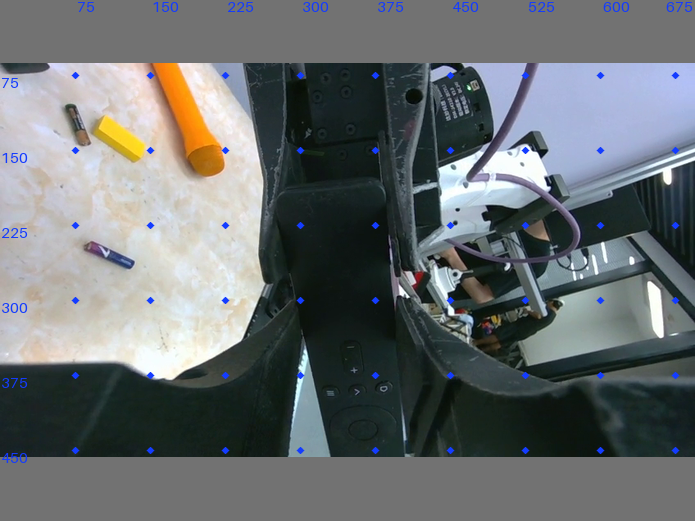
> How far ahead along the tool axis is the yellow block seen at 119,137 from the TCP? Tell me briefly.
That'd be 279mm.
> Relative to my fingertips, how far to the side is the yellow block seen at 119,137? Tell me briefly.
265mm to the left or so.
